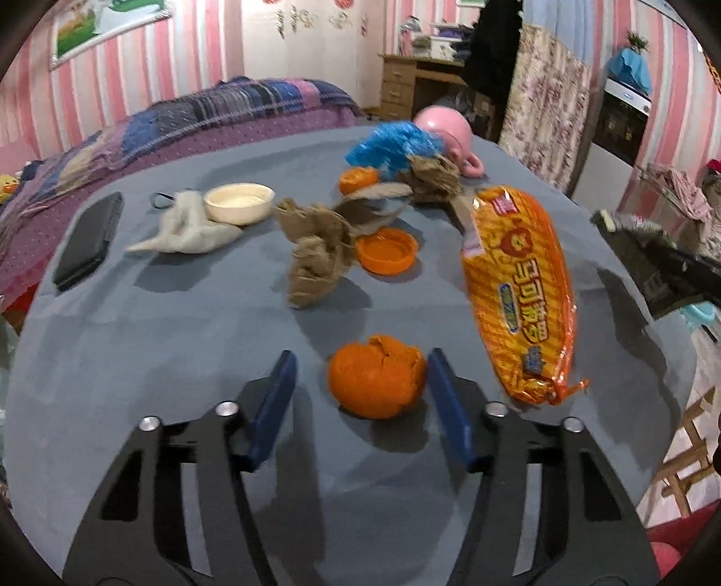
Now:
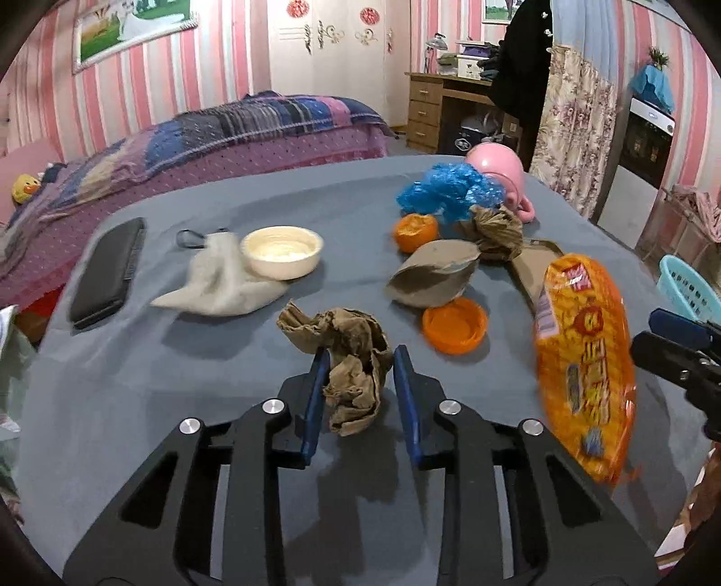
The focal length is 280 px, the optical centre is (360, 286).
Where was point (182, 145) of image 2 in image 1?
[157, 132]
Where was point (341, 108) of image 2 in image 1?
[311, 90]
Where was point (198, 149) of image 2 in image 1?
[172, 134]
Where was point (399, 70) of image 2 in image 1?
[373, 53]
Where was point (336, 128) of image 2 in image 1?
[307, 109]
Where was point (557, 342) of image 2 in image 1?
[484, 261]
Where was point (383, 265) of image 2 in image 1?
hidden
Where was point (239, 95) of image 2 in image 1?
[212, 82]
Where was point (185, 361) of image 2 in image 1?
[153, 295]
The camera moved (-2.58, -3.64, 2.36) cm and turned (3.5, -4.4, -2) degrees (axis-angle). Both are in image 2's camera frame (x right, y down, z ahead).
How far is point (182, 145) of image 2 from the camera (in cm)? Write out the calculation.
In image 1: (157, 132)
Lens distortion: too large to triangulate
Estimated depth ≈ 75.8 cm
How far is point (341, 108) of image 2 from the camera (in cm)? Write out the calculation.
In image 1: (311, 90)
Lens distortion: too large to triangulate
Estimated depth ≈ 101.7 cm
